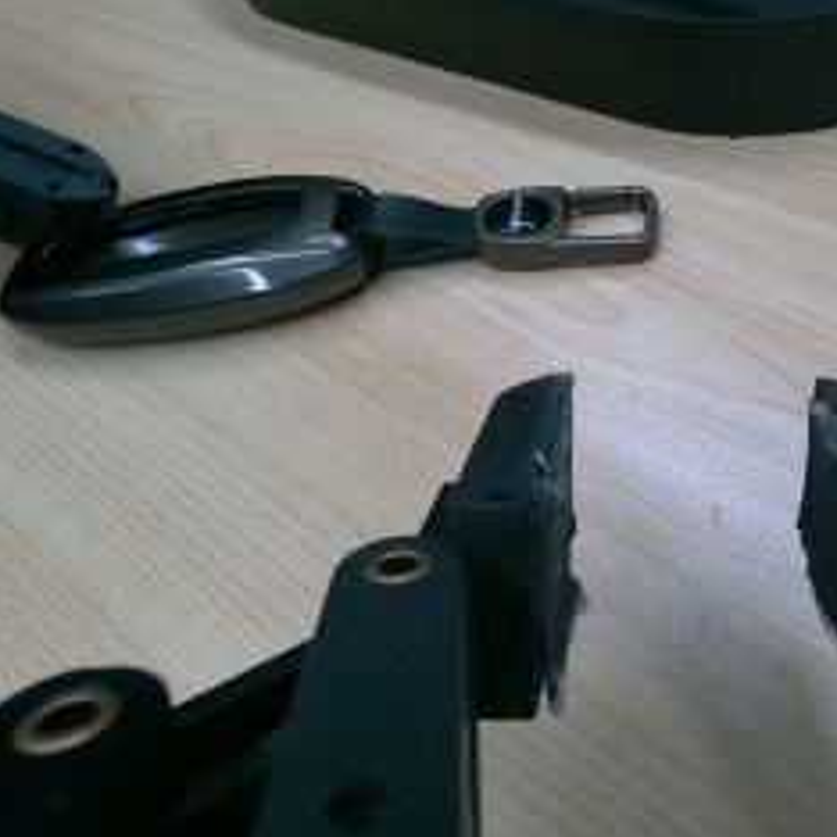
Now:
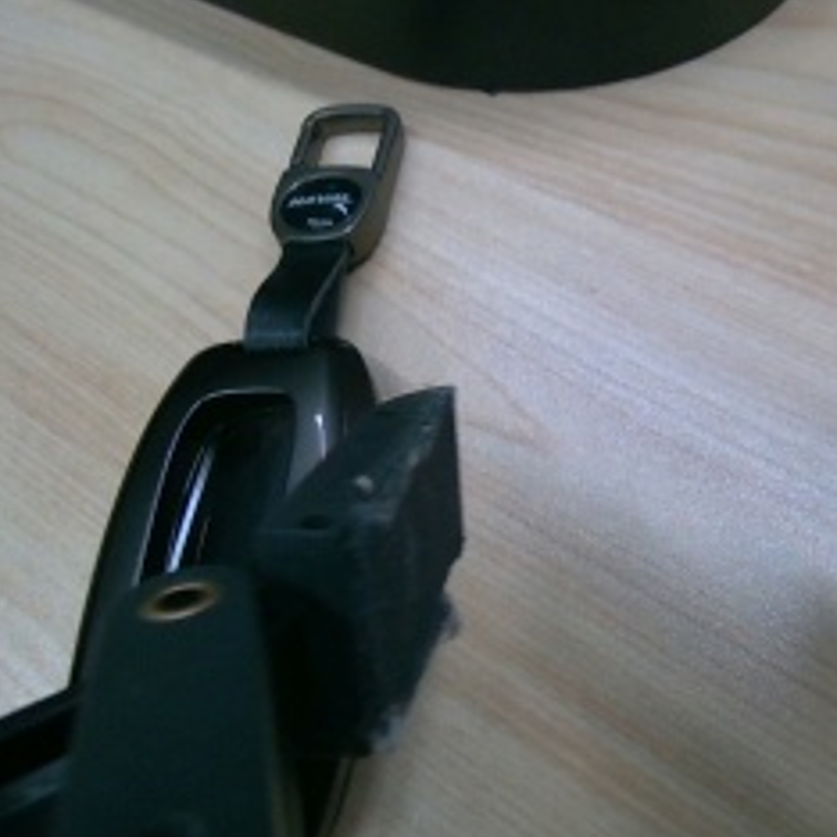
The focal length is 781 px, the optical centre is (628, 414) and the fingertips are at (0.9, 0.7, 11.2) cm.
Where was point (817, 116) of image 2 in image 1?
out of view
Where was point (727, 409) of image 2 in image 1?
out of view
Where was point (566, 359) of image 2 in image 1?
[833, 345]
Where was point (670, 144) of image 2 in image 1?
out of view
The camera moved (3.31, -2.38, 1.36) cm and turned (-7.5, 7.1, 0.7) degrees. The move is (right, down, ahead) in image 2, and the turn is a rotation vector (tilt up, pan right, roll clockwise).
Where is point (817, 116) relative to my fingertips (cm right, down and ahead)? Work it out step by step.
Match in image 1: out of view, so can't triangulate
Depth by eye: about 17.1 cm
Right of the camera = (x - centre x) * depth / focal length = (817 - 628) * 17.1 / 781 = 4.1 cm
Down from the camera = (y - centre y) * depth / focal length = (116 - 414) * 17.1 / 781 = -6.5 cm
Offset = (right, down, depth) - fingertips = (4.1, -6.5, 17.1) - (0.9, 0.7, 11.2) = (3.2, -7.2, 5.9) cm
Between the fingers? no
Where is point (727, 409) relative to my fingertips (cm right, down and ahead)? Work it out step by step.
Match in image 1: out of view, so can't triangulate
Depth by eye: about 13.6 cm
Right of the camera = (x - centre x) * depth / focal length = (727 - 628) * 13.6 / 781 = 1.7 cm
Down from the camera = (y - centre y) * depth / focal length = (409 - 414) * 13.6 / 781 = -0.1 cm
Offset = (right, down, depth) - fingertips = (1.7, -0.1, 13.6) - (0.9, 0.7, 11.2) = (0.8, -0.8, 2.4) cm
Between the fingers? no
